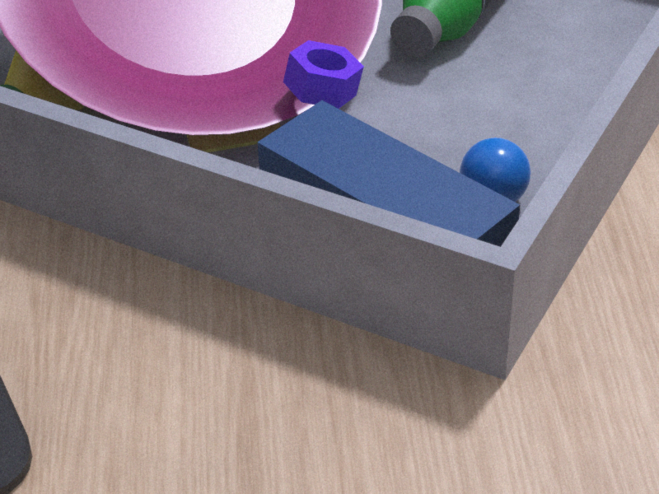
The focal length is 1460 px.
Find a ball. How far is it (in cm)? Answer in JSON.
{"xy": [497, 167], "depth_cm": 80.1}
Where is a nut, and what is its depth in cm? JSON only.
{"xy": [323, 73], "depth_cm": 83.6}
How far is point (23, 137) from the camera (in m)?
0.80
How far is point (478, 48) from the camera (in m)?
0.95
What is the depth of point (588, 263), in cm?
79.6
